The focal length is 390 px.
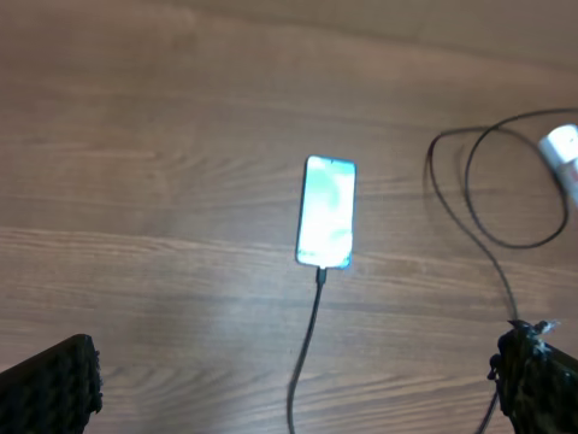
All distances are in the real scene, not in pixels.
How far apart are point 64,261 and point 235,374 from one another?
0.839 feet

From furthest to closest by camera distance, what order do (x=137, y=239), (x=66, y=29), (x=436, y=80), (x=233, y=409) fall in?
(x=436, y=80), (x=66, y=29), (x=137, y=239), (x=233, y=409)

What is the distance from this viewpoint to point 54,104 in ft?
1.757

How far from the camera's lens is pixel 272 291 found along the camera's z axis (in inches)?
20.45

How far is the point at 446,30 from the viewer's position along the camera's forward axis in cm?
65.1

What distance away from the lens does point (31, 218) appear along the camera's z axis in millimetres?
491

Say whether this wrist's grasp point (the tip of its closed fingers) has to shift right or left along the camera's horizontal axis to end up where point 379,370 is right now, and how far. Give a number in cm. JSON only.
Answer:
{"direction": "right", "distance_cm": 12.2}

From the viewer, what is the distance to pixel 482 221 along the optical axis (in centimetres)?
60.2

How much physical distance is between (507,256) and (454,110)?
250 millimetres

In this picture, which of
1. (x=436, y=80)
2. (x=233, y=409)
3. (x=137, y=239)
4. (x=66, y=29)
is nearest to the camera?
(x=233, y=409)

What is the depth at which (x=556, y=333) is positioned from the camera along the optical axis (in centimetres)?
57.5

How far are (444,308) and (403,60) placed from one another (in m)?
0.407

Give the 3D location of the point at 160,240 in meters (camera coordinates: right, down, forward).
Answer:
(-0.168, 0.031, 0.512)

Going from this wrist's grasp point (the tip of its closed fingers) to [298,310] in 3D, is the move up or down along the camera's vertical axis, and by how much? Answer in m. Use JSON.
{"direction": "down", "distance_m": 0.090}

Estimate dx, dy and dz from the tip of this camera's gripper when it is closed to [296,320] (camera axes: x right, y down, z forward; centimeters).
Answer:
(1.1, 10.1, 42.0)

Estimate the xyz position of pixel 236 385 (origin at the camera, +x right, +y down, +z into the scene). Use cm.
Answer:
(-6.5, 20.8, 48.2)

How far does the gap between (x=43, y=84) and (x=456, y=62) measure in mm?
655

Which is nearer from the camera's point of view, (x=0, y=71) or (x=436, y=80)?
(x=0, y=71)

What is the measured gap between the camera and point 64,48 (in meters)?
0.561

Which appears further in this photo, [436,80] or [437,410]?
[436,80]

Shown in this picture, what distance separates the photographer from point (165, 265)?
1.654 ft

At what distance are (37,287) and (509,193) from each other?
2.260 feet

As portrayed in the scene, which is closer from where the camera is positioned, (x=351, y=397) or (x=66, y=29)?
(x=351, y=397)

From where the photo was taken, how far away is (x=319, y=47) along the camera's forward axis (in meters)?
0.638

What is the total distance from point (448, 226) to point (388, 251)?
10.8cm

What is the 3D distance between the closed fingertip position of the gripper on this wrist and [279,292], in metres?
0.431

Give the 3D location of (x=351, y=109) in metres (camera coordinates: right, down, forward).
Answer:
(0.097, -0.169, 0.615)
